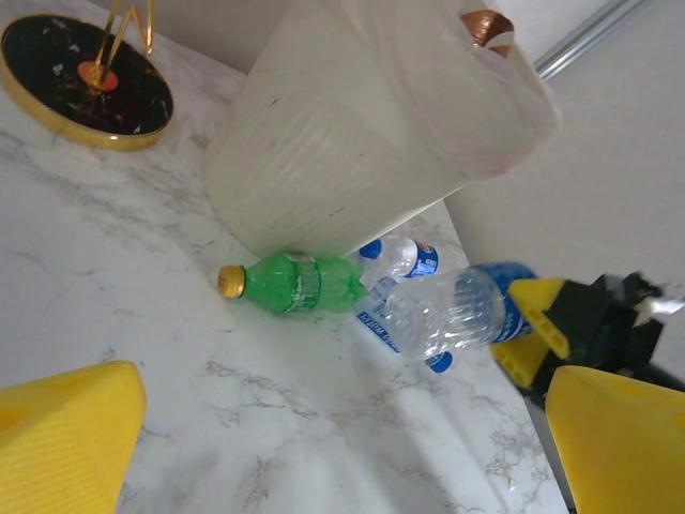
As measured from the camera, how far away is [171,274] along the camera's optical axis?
1.284 feet

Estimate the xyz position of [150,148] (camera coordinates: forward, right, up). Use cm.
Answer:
(44.4, -20.3, 11.4)

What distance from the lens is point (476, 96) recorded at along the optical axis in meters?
0.28

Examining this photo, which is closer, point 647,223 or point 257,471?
point 257,471

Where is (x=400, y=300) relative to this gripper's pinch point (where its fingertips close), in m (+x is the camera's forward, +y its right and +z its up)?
(0.236, 0.046, -0.006)

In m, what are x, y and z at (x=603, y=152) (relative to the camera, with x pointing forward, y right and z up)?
(0.718, 0.453, 0.177)

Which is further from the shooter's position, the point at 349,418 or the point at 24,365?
the point at 349,418

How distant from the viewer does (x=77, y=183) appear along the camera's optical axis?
0.37m

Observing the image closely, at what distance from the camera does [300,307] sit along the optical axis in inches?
16.89

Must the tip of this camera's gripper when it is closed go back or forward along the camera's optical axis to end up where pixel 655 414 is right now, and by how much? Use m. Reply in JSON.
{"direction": "back", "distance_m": 0.026}

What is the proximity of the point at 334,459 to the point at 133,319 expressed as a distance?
0.758ft

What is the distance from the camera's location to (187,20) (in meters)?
0.56

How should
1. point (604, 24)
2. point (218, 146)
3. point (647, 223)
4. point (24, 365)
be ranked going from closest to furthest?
point (24, 365), point (218, 146), point (647, 223), point (604, 24)

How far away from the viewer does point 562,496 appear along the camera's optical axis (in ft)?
2.13

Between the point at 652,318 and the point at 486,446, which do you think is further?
the point at 486,446

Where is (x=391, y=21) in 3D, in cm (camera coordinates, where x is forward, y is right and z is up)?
(27.0, 3.3, 15.1)

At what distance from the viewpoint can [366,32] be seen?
11.14 inches

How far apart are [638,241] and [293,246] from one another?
22.49 inches

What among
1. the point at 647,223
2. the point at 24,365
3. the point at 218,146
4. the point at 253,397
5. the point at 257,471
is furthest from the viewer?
the point at 647,223

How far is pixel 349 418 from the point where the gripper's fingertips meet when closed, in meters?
0.38

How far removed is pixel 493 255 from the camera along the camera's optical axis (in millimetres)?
846

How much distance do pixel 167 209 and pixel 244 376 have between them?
184 mm

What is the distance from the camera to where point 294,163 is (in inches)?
14.60

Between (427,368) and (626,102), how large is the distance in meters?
0.57

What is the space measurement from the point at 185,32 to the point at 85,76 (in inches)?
8.24

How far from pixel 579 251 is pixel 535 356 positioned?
0.46m

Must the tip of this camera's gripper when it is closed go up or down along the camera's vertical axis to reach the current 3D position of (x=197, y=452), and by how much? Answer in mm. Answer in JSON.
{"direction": "down", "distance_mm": 127}
